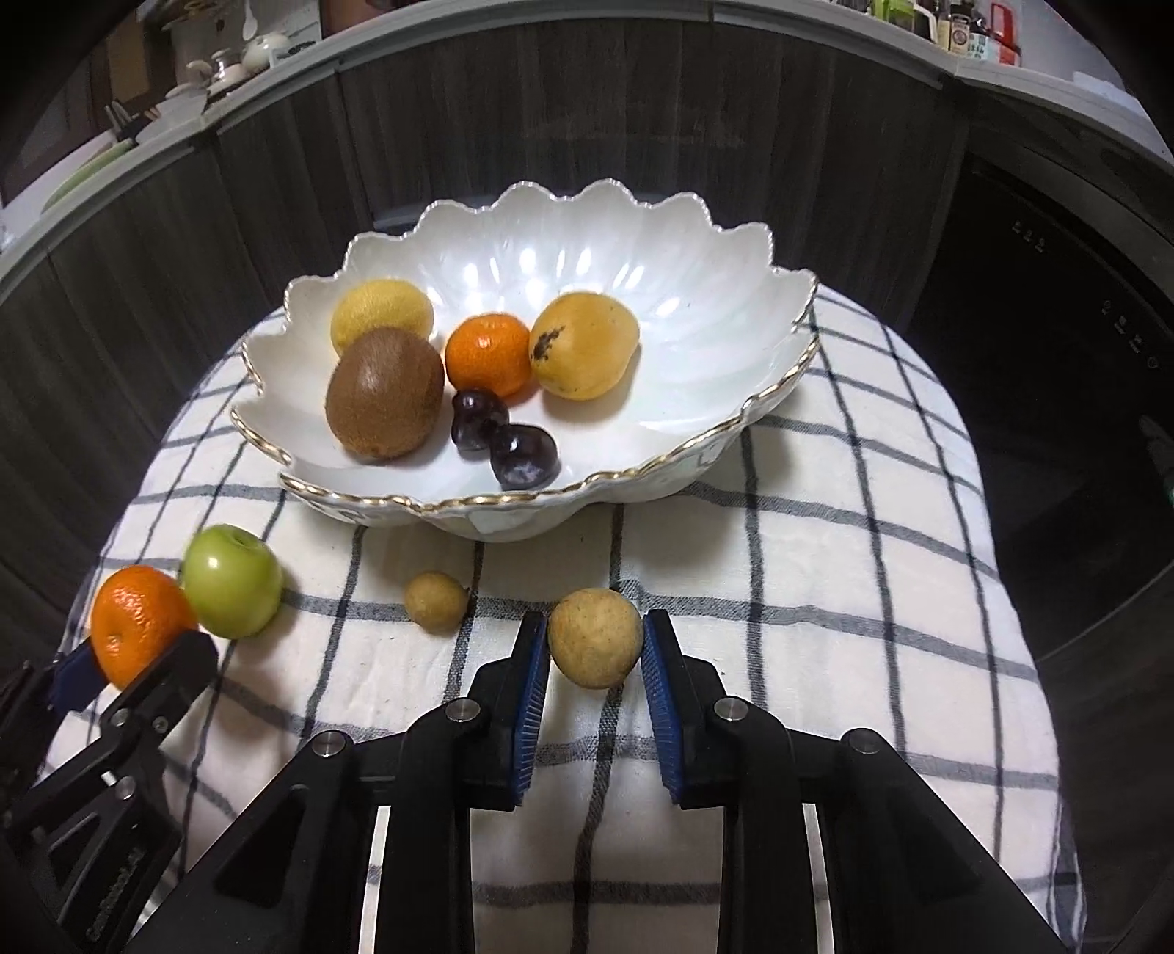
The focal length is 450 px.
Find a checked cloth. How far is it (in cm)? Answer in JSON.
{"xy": [844, 588], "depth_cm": 16.5}
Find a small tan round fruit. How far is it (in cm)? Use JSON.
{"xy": [595, 637], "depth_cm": 10.8}
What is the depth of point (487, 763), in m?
0.07
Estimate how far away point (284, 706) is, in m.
0.14
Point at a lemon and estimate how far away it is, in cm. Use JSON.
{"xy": [382, 312], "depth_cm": 20.3}
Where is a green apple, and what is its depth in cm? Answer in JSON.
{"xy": [232, 580], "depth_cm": 13.4}
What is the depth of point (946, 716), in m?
0.13
